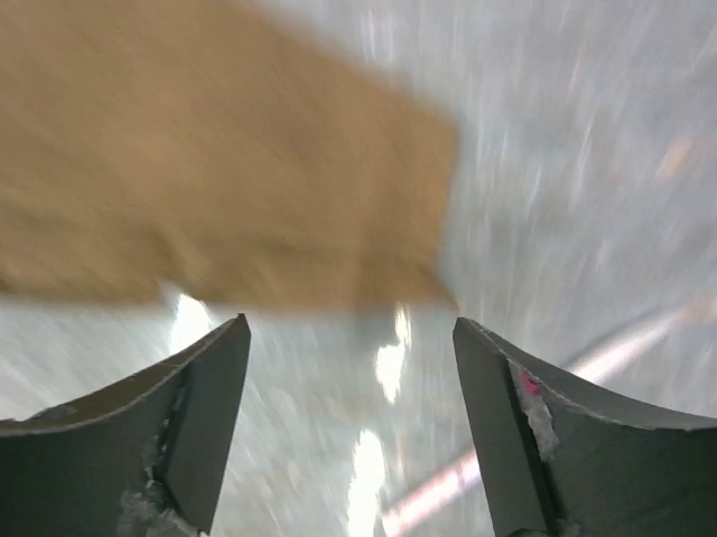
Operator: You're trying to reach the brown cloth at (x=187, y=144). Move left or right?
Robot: Left.
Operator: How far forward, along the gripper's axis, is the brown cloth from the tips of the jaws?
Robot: About 153 millimetres.
